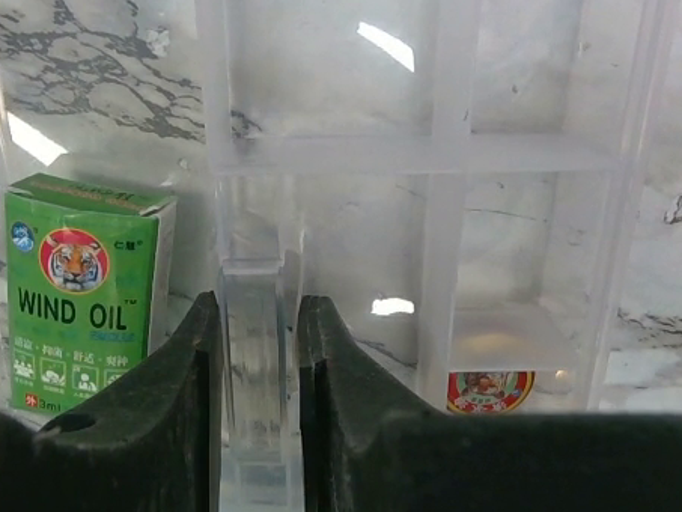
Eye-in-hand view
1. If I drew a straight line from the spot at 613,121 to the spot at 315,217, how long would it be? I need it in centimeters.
Around 7.3 centimeters.
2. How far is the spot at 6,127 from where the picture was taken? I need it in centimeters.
Around 13.8 centimeters.
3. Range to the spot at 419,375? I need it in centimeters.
Around 16.5 centimeters.
